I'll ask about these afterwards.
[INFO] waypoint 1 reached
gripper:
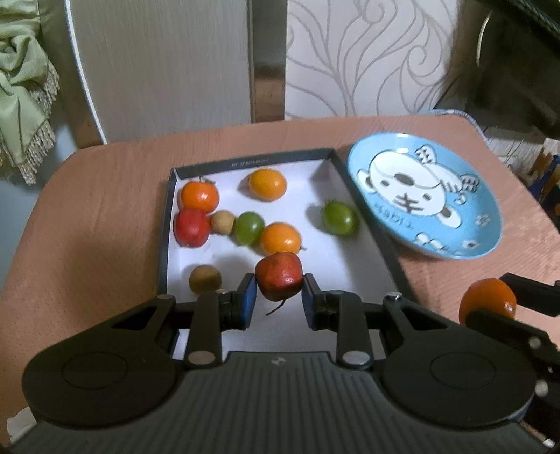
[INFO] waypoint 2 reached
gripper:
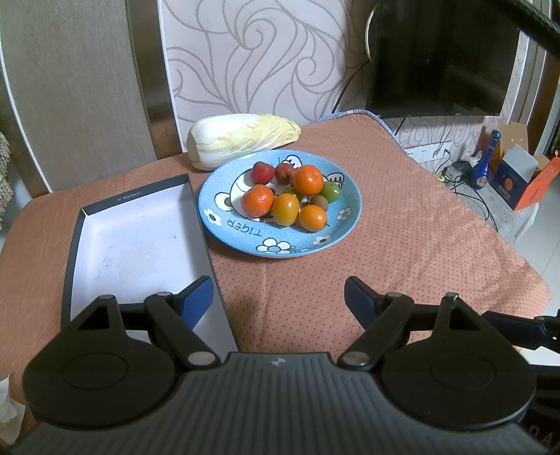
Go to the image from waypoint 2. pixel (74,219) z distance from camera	32.8 cm.
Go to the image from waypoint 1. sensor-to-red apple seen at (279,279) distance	12.9 cm.
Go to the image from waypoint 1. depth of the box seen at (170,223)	21.0 cm.
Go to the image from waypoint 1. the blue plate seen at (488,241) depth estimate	20.8 cm.
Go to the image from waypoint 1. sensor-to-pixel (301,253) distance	22.3 cm.
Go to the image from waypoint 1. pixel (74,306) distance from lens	17.6 cm.
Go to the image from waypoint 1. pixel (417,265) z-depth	21.7 cm.
